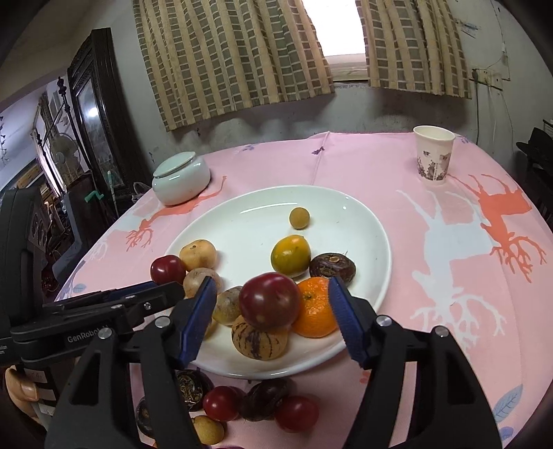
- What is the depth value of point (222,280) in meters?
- 0.231 metres
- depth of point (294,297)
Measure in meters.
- 0.132 metres
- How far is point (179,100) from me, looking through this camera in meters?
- 0.882 metres
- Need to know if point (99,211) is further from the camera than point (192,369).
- yes
